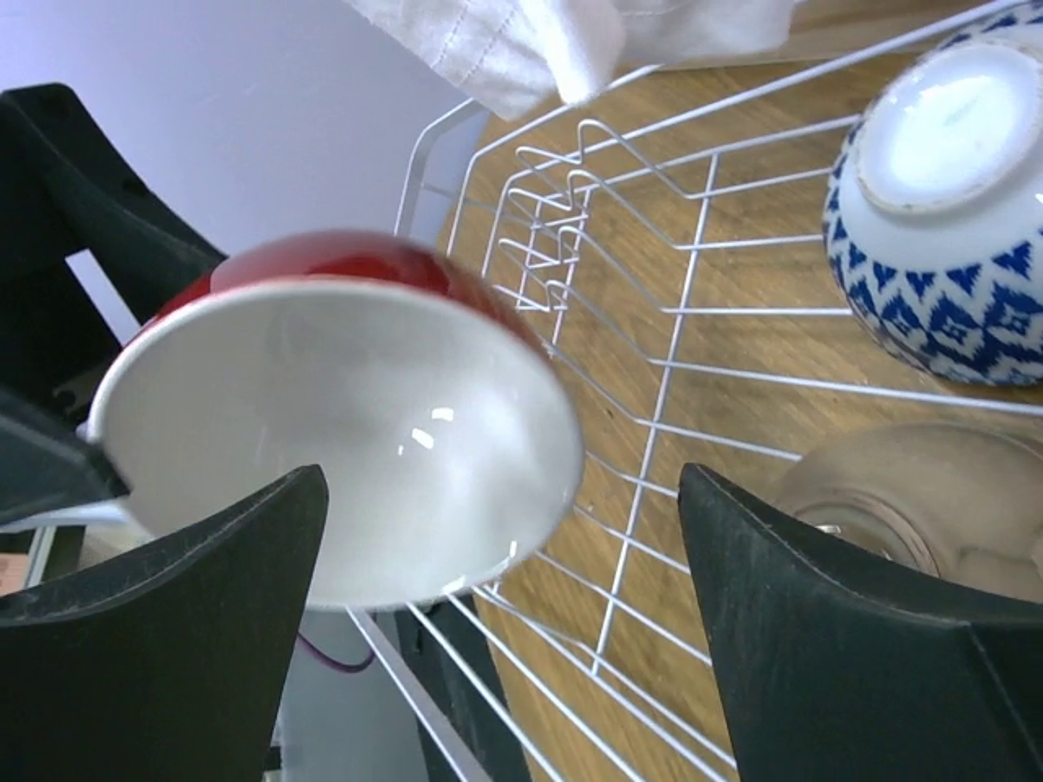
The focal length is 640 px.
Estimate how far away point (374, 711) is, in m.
0.599
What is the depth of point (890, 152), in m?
0.181
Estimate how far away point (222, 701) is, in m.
0.099
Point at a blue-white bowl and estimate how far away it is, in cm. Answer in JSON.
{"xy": [932, 220], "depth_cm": 17.1}
